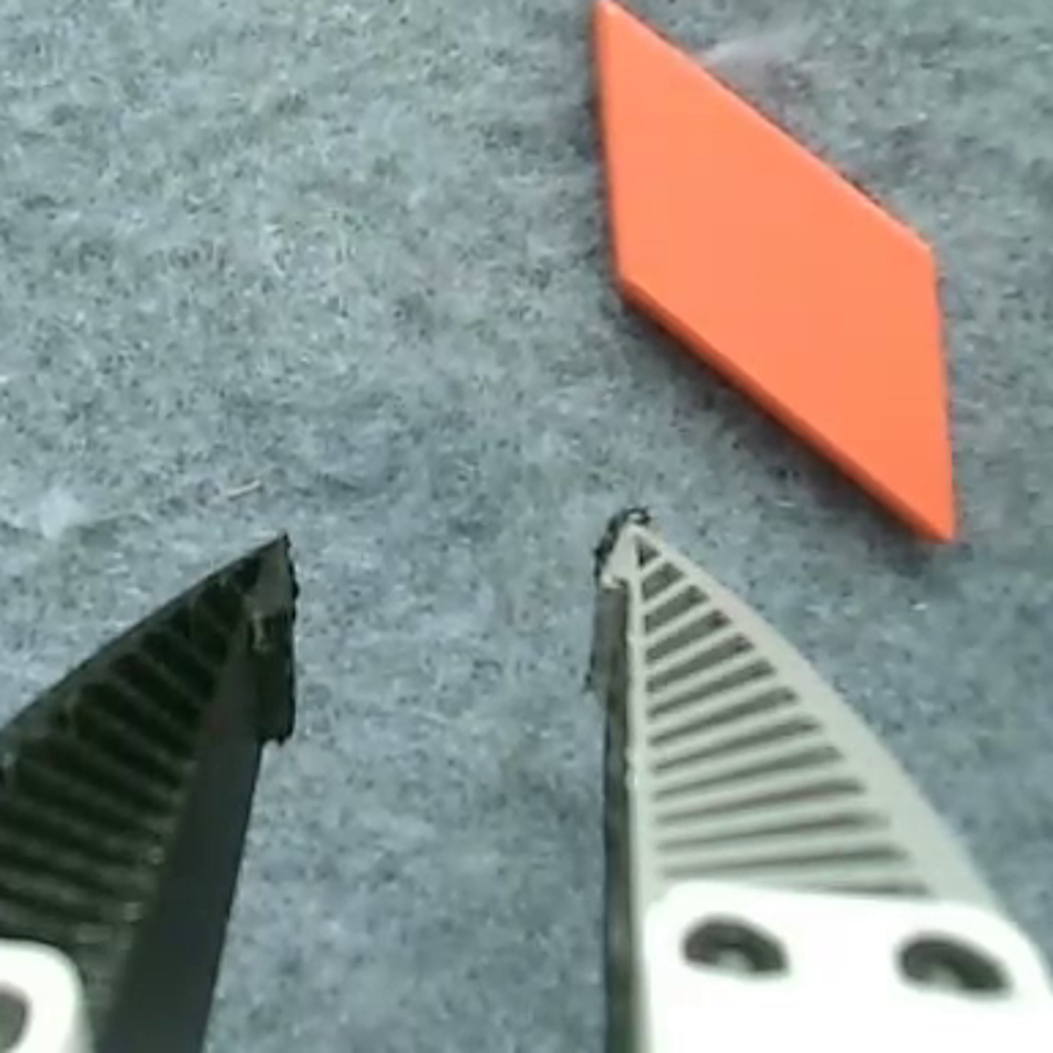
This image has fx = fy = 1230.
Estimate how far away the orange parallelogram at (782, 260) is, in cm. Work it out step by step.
Real span ≈ 2.5 cm
Edge pixels: (705, 357), (846, 182)
Apparent span = √((846 - 705)² + (357 - 182)²) = 225 px
Depth = focal length · real span / apparent span = 1230 · 2.5 / 225 = 13.7 cm
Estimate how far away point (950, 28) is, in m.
0.150
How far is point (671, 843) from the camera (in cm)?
8.7
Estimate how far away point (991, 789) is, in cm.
14.5
